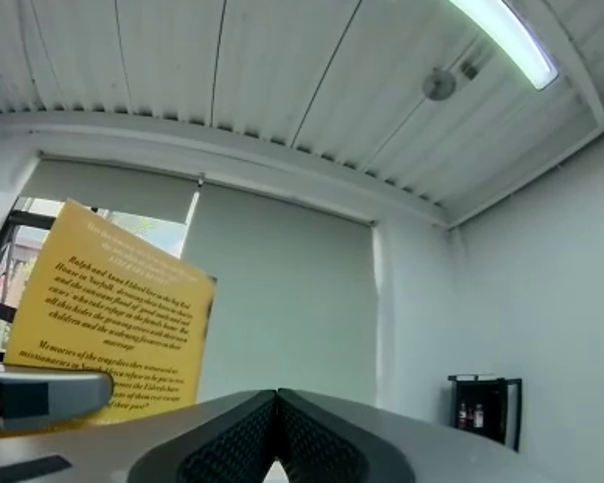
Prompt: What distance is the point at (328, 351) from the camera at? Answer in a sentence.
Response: Looking through the camera, the point at (328, 351) is about 174cm away.

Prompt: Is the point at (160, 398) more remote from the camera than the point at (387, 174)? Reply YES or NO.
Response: NO

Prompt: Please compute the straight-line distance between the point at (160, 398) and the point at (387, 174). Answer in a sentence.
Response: The point at (160, 398) and the point at (387, 174) sit about 262cm from each other.

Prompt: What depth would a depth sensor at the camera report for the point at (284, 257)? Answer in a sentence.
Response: From the viewpoint of this photo, the point at (284, 257) is 199cm away.

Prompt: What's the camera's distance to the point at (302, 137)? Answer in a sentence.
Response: The distance from the camera to the point at (302, 137) is 209cm.

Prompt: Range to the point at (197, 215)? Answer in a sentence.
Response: Judging by eye, the point at (197, 215) is 189cm from the camera.

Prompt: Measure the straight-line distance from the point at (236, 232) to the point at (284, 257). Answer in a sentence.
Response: Measured in 3D, the distance from the point at (236, 232) to the point at (284, 257) is 46cm.

